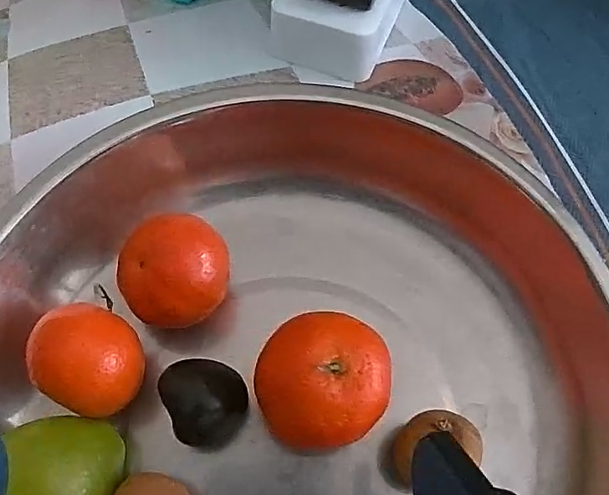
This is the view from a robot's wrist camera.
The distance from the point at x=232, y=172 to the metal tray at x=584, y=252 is 13 centimetres.
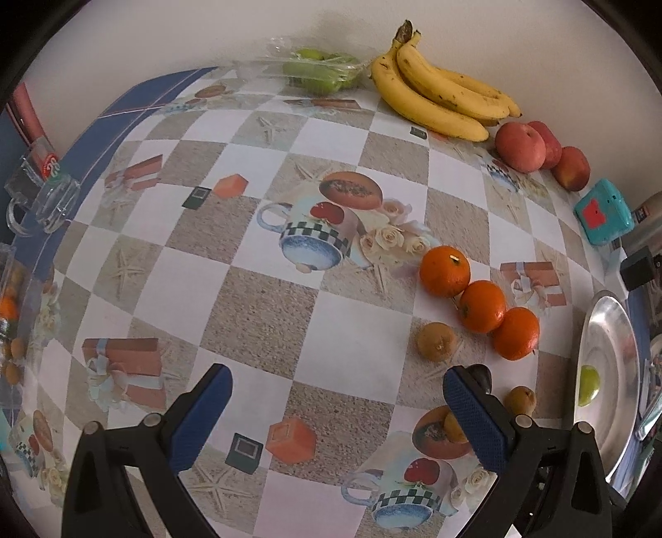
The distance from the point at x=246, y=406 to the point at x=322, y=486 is 7 centimetres.
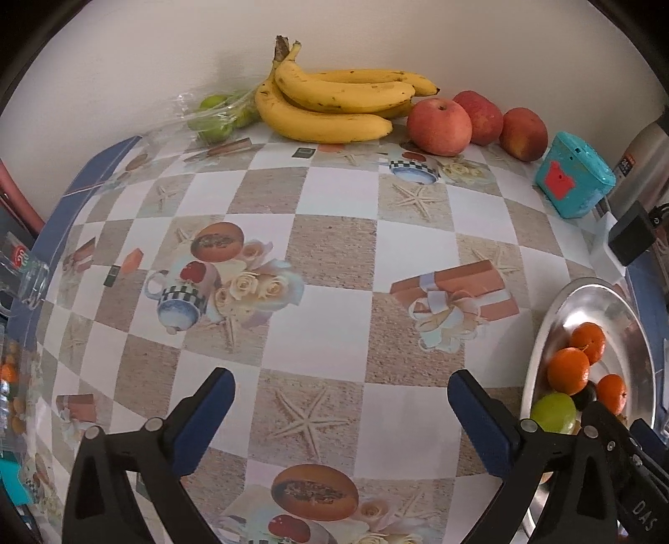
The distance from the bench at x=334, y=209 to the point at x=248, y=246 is 8 centimetres.
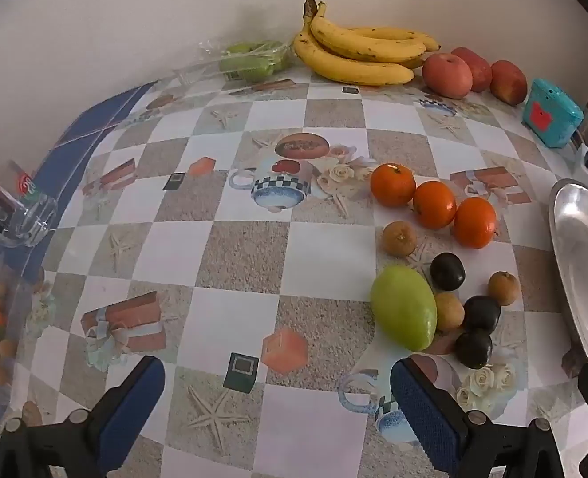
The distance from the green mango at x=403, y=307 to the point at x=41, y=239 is 43 centimetres.
